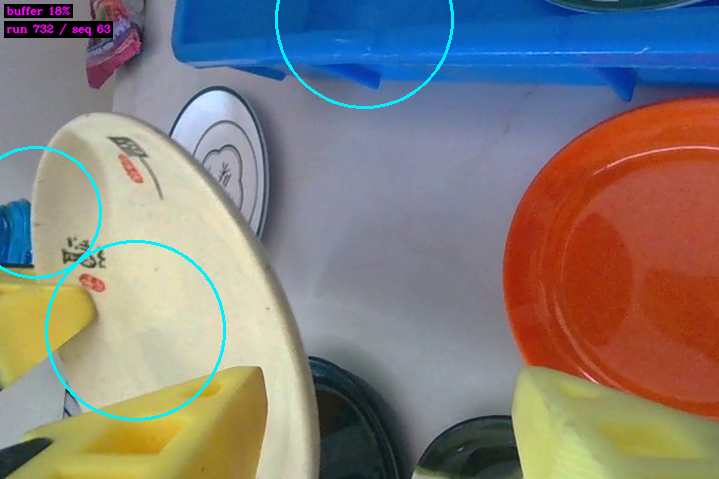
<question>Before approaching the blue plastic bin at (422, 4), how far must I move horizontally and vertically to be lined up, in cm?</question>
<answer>2.0 right and 6.1 up</answer>
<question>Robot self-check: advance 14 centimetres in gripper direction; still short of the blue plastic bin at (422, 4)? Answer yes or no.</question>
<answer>yes</answer>
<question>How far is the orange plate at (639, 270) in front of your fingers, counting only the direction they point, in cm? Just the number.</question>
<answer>10.7</answer>
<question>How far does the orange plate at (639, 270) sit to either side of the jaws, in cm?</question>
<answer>11.0 right</answer>
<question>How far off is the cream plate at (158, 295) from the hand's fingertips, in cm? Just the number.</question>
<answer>11.6</answer>
